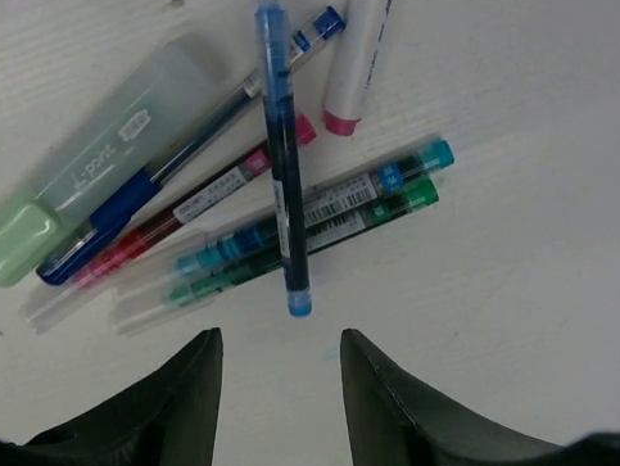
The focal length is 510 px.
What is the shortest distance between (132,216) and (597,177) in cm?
17.8

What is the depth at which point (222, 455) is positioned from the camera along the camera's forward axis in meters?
0.256

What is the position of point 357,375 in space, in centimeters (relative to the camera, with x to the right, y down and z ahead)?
(1.1, 3.4, 12.2)

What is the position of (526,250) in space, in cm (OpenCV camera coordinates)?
(8.9, 0.7, 21.1)

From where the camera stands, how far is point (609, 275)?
21.9 centimetres

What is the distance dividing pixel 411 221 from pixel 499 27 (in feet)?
0.243

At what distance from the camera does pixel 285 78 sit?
0.514ft

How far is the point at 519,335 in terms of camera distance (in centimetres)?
23.2

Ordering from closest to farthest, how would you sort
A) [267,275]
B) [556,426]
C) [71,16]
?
[71,16] → [267,275] → [556,426]

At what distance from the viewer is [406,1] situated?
0.164 metres

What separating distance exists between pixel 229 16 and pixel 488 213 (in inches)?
4.76

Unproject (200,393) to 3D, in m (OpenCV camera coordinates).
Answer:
(-0.024, 0.036, 0.110)

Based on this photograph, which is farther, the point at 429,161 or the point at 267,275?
the point at 267,275

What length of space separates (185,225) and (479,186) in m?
0.114

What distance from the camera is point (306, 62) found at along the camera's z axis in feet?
0.557

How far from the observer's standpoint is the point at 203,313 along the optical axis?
0.215 metres

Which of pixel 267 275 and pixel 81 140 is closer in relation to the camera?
pixel 81 140

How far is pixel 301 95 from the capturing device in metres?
0.176

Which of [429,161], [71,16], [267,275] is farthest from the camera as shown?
[267,275]

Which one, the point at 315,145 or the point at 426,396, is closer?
the point at 426,396

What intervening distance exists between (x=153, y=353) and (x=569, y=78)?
0.650 feet

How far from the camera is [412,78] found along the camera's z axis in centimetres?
17.5

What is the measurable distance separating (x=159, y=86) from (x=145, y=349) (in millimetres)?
120
